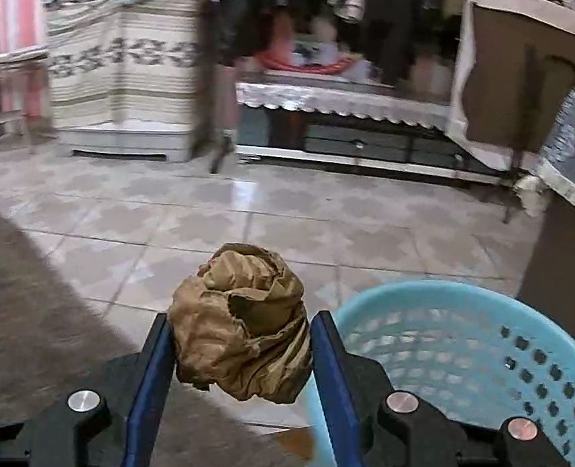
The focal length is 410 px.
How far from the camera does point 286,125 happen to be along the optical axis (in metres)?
1.937

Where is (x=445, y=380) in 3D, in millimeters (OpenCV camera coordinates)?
(167, 151, 391)

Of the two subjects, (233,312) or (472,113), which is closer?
(233,312)

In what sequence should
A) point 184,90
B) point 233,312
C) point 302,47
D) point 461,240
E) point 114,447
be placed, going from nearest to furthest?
point 114,447 < point 233,312 < point 461,240 < point 184,90 < point 302,47

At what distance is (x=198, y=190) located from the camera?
1704 millimetres

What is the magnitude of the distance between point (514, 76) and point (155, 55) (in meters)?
1.597

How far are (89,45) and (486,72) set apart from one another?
5.812 ft

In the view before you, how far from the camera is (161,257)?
1.239 metres

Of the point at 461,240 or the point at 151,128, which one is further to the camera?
the point at 151,128

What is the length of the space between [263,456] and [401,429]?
0.524 ft

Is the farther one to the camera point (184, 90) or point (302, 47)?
point (302, 47)

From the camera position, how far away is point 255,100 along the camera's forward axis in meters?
1.871

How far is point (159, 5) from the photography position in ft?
5.129

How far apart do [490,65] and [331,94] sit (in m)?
0.749

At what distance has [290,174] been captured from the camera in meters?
1.950

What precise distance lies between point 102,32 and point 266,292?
1.946 metres

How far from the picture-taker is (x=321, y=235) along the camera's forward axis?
57.67 inches

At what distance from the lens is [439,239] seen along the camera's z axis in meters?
1.526

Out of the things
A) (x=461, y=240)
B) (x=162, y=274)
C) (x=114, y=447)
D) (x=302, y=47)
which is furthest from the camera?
(x=302, y=47)

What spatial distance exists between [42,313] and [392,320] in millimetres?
289

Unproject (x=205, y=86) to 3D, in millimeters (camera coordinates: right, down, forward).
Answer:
(-395, -730, 1936)

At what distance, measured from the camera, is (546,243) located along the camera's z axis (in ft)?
2.560

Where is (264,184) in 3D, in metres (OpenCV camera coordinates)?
(-0.099, -0.217, 1.815)
